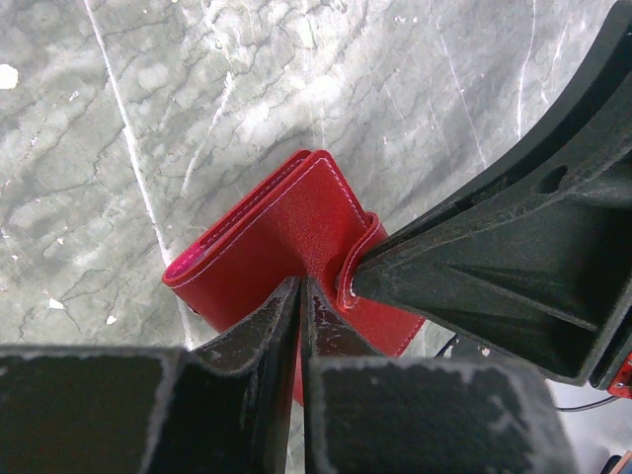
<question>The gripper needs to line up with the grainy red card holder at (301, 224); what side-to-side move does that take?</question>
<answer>Left: 7 mm</answer>
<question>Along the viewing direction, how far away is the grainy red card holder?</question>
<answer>148 mm</answer>
